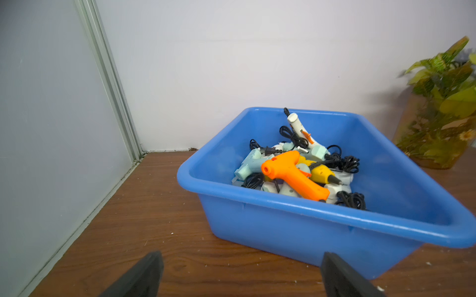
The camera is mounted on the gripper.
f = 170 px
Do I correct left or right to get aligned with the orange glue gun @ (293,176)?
right
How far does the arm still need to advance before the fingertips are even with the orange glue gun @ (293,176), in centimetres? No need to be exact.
about 17 cm
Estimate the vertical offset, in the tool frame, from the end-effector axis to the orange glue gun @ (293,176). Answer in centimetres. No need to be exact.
6 cm down
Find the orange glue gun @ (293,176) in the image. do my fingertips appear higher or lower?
lower
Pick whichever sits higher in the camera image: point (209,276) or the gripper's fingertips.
the gripper's fingertips
